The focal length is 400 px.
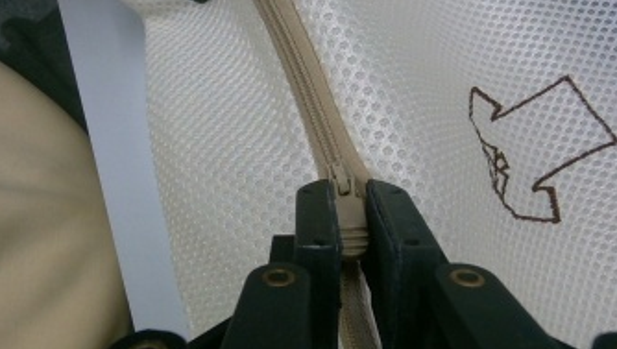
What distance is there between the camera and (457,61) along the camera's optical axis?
18.1 cm

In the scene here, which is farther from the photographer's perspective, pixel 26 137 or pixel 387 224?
pixel 26 137

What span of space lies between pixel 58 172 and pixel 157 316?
0.120 metres

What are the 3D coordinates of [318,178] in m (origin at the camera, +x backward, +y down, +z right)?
(-0.104, 0.001, 0.003)

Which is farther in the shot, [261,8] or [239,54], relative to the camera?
[239,54]

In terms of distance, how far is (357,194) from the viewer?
9.6 cm

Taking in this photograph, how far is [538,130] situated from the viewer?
169 mm

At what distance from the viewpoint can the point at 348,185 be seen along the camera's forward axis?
9.6 centimetres

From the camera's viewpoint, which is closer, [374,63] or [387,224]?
[387,224]

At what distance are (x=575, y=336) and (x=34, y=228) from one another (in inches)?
9.93

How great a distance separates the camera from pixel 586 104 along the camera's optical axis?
6.63 inches

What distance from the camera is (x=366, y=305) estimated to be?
0.093 meters

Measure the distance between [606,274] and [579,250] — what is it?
0.013 meters

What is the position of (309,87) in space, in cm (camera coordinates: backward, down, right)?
(-10.5, -2.2, 0.0)

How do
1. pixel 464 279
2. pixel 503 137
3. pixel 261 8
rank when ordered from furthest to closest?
pixel 503 137 → pixel 261 8 → pixel 464 279

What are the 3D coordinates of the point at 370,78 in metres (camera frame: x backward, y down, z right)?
(-0.105, -0.025, 0.016)

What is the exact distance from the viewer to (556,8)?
18.2 centimetres

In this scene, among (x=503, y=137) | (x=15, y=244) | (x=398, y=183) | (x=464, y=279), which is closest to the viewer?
(x=464, y=279)

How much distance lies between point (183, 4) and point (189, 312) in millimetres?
131

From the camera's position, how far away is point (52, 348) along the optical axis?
19.9 centimetres

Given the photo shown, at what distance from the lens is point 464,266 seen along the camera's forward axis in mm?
71

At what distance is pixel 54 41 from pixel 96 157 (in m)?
0.145

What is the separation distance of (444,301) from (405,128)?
0.179 ft
